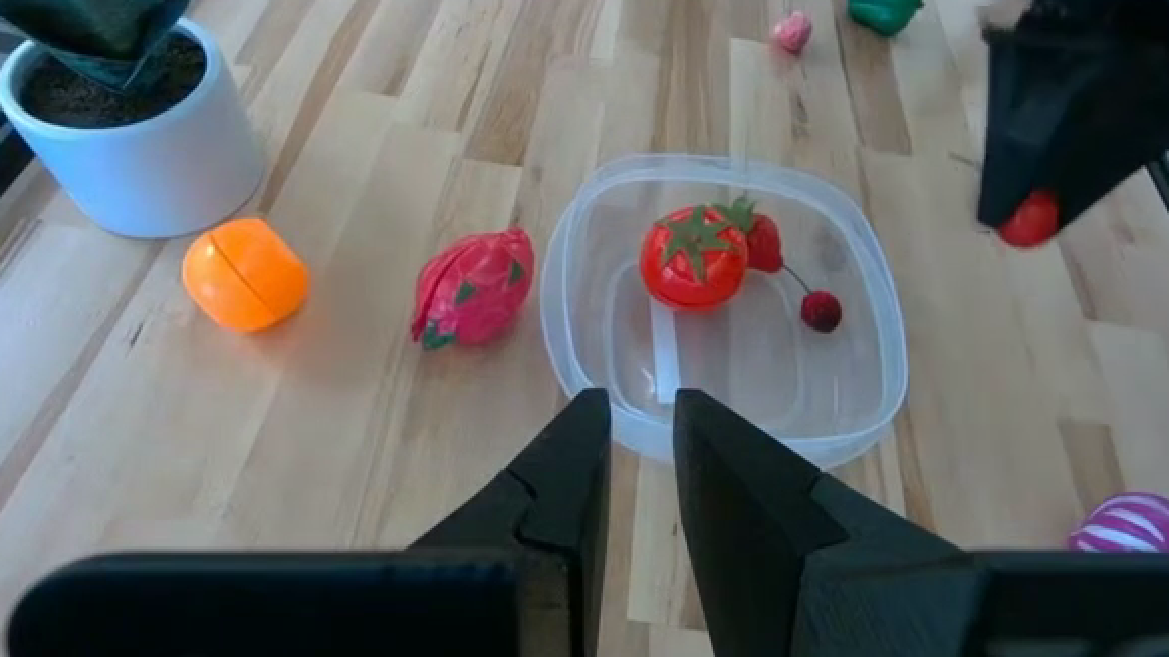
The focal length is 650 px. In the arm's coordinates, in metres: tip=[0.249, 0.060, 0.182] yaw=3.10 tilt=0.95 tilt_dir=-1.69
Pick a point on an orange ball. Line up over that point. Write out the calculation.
Orange ball: at (242, 266)
Where the gripper would land: (573, 621)
Gap right in the image ≈ -0.155 m
Gap up in the image ≈ 0.134 m
Image right, in the arm's axes = (cos(yaw), sin(yaw)) = (cos(3.10), sin(3.10)) = (-0.999, 0.042)
Image up, in the arm's axes = (-sin(yaw), cos(yaw)) = (-0.042, -0.999)
Move = gap right * image right + gap up * image up = -0.155 * (-0.999, 0.042) + 0.134 * (-0.042, -0.999) = (0.149, -0.140) m
Goal = tip + move = (0.249, 0.060) + (0.149, -0.140) = (0.398, -0.080) m
Length of the move = sqrt(0.149^2 + (-0.140)^2) = 0.204 m
Already lined up (within 0.02 m)? 0.204 >= 0.02, so no
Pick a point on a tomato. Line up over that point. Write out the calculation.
Tomato: at (693, 262)
Where the gripper would land: (573, 621)
Gap right in the image ≈ 0.056 m
Gap up in the image ≈ 0.162 m
Image right, in the arm's axes = (cos(yaw), sin(yaw)) = (cos(3.10), sin(3.10)) = (-0.999, 0.042)
Image up, in the arm's axes = (-sin(yaw), cos(yaw)) = (-0.042, -0.999)
Move = gap right * image right + gap up * image up = 0.056 * (-0.999, 0.042) + 0.162 * (-0.042, -0.999) = (-0.063, -0.159) m
Goal = tip + move = (0.249, 0.060) + (-0.063, -0.159) = (0.186, -0.099) m
Length of the move = sqrt((-0.063)^2 + (-0.159)^2) = 0.171 m
Already lined up (within 0.02 m)? 0.171 >= 0.02, so no
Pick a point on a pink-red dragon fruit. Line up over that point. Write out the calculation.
Pink-red dragon fruit: at (475, 280)
Where the gripper would land: (573, 621)
Gap right in the image ≈ -0.052 m
Gap up in the image ≈ 0.136 m
Image right, in the arm's axes = (cos(yaw), sin(yaw)) = (cos(3.10), sin(3.10)) = (-0.999, 0.042)
Image up, in the arm's axes = (-sin(yaw), cos(yaw)) = (-0.042, -0.999)
Move = gap right * image right + gap up * image up = -0.052 * (-0.999, 0.042) + 0.136 * (-0.042, -0.999) = (0.046, -0.138) m
Goal = tip + move = (0.249, 0.060) + (0.046, -0.138) = (0.295, -0.078) m
Length of the move = sqrt(0.046^2 + (-0.138)^2) = 0.145 m
Already lined up (within 0.02 m)? 0.145 >= 0.02, so no
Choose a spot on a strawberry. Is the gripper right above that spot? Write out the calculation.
Strawberry: at (760, 230)
Where the gripper would land: (573, 621)
Gap right in the image ≈ 0.096 m
Gap up in the image ≈ 0.192 m
Image right, in the arm's axes = (cos(yaw), sin(yaw)) = (cos(3.10), sin(3.10)) = (-0.999, 0.042)
Image up, in the arm's axes = (-sin(yaw), cos(yaw)) = (-0.042, -0.999)
Move = gap right * image right + gap up * image up = 0.096 * (-0.999, 0.042) + 0.192 * (-0.042, -0.999) = (-0.104, -0.188) m
Goal = tip + move = (0.249, 0.060) + (-0.104, -0.188) = (0.145, -0.128) m
Length of the move = sqrt((-0.104)^2 + (-0.188)^2) = 0.215 m
Lined up (within 0.02 m)? 0.215 >= 0.02, so no
